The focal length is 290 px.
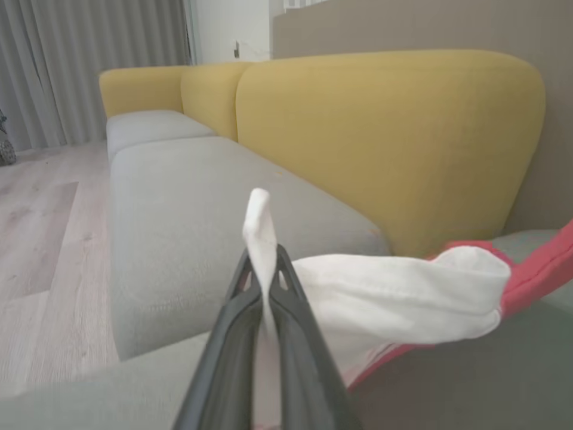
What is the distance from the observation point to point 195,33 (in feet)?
9.004

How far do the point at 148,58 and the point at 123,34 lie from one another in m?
0.291

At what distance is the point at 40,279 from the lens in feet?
3.136

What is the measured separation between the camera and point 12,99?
8.142 ft

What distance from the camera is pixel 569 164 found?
0.650 m

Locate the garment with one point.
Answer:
(401, 304)

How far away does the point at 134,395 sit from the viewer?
26.8cm

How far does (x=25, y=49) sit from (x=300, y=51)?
271.2 cm

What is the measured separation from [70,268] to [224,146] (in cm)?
76.2

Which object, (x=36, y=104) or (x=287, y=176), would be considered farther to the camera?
(x=36, y=104)

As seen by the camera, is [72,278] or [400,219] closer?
[400,219]

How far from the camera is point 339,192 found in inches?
32.63

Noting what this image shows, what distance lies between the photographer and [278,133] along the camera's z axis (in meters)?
1.082

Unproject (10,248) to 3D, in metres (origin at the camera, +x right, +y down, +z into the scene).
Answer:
(-1.183, 0.142, 1.121)

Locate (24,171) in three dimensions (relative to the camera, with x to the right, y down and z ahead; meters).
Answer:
(-2.041, -0.349, 2.081)

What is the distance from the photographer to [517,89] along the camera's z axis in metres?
0.560

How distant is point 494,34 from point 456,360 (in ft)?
2.589

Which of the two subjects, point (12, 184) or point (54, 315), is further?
point (12, 184)
